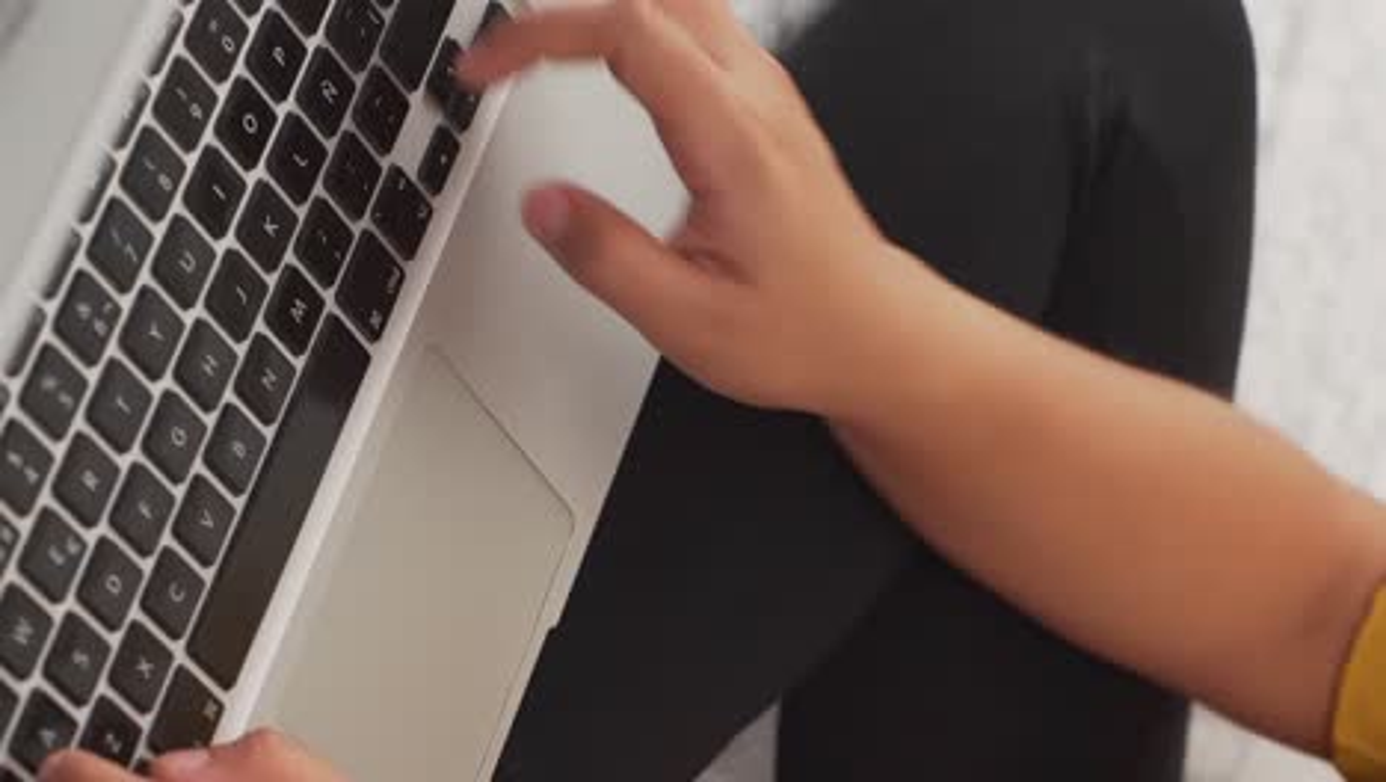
From the camera, how far is the black laptop key near [279, 502]? Give it in cm.
77.1 cm from the camera.
In the real world, how long is the black laptop key near [279, 502]? Give it in cm.
9.0 cm end to end.
